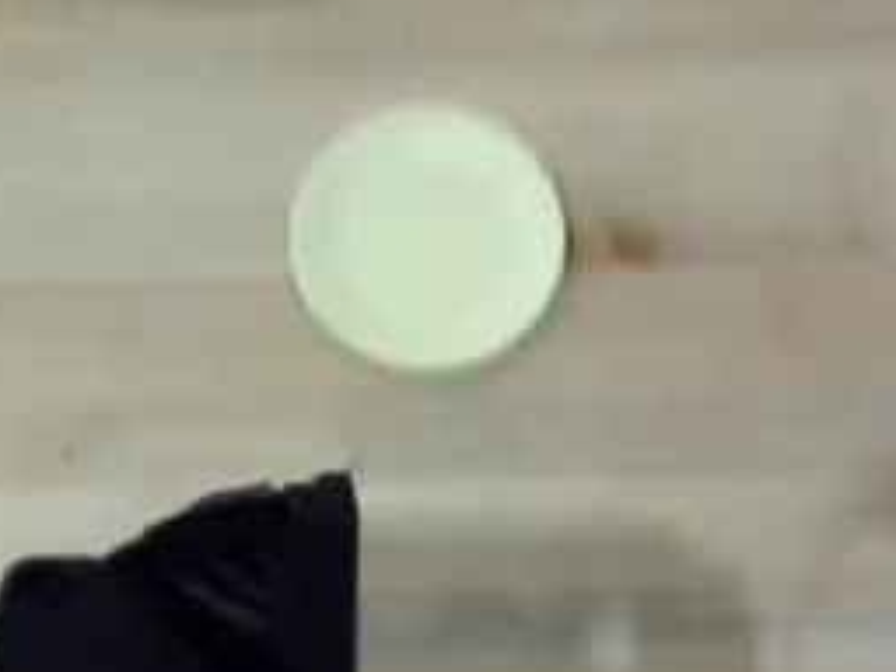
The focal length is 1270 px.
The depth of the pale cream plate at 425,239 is 541 mm.
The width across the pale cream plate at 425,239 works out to 121 mm.
